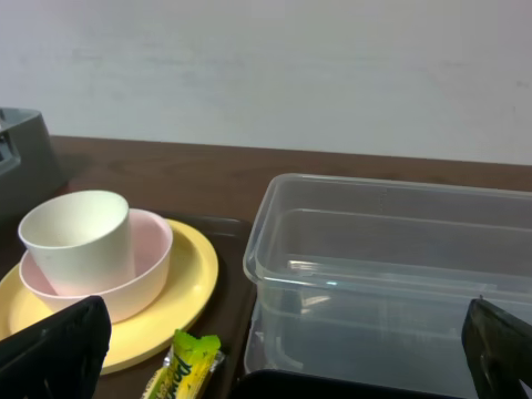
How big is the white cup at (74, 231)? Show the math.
Real size ≈ 8.1 cm
Edges: (71, 193), (80, 293)
Size in pixels = √((80 - 71)² + (293 - 193)²) = 100 px
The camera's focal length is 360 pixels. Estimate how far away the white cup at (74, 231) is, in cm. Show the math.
Depth = focal length × real size / size in pixels = 360 × 8.1 / 100 = 29.2 cm
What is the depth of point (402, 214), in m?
0.316
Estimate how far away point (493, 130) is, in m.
0.561
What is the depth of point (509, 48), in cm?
50.1
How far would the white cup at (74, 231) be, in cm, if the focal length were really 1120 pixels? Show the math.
Depth = focal length × real size / size in pixels = 1120 × 8.1 / 100 = 90.7 cm
